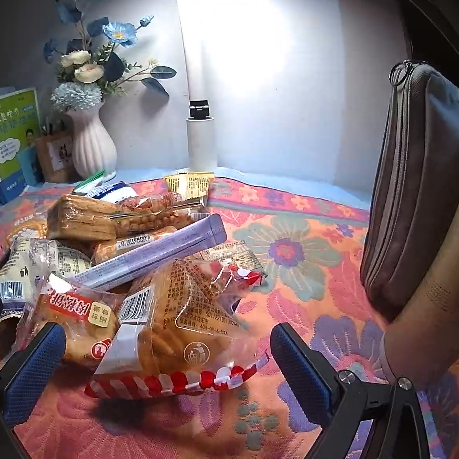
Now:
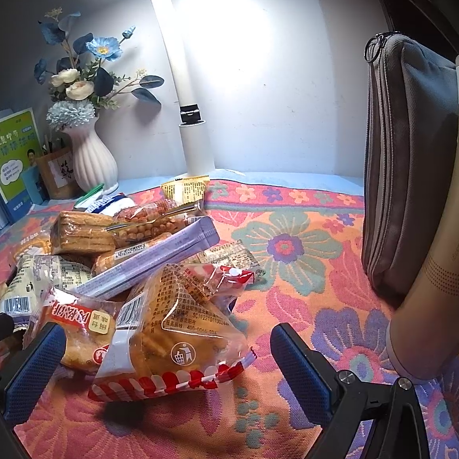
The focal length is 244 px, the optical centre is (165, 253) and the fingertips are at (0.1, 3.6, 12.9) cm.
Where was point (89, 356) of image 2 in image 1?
[87, 350]
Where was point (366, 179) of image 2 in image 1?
[374, 195]
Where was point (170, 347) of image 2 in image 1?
[181, 346]
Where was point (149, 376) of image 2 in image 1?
[156, 375]
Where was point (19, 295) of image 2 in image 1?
[12, 279]
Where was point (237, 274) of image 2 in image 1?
[245, 275]
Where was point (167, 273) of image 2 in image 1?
[178, 268]
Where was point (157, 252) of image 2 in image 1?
[163, 246]
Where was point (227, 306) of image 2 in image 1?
[231, 306]
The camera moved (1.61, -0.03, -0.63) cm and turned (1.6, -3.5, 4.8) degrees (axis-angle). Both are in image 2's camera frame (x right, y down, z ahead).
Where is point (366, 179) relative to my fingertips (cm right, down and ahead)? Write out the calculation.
In image 1: (374, 195)
Lens distortion: too large to triangulate
Depth by eye ~ 13.8 cm
Right of the camera ~ 16.0 cm
Down from the camera ~ -6.0 cm
From the fingertips = (right, down, depth) - fingertips = (16.0, -6.0, 13.8) - (0.1, 3.6, 12.9) = (15.9, -9.6, 0.9) cm
Is that point where the fingertips would close? no
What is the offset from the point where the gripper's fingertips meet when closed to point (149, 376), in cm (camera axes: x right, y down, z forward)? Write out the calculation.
In image 1: (156, 375)
Lens distortion: noticeable, but triangulation still works here
Corrected for the turn = (156, 375) rotated by (-1.6, 3.5, -4.8) degrees = (182, 383)
Parallax in x = 182 - 149 = 33 px
Pixels from centre = 182 - 165 = 17 px
Depth = (focal length * move right - pixels from centre * move ahead) / parallax = (244 * 1.61 - 17 * (-0.63)) / 33 = (392.84 - (-10.71)) / 33 = 403.55 / 33 = 12.2 cm
Right of the camera ~ -0.9 cm
Down from the camera ~ 6.8 cm
From the fingertips = (right, down, depth) - fingertips = (-0.9, 6.8, 12.2) - (0.1, 3.6, 12.9) = (-1.0, 3.2, -0.7) cm
Is that point where the fingertips would close? no
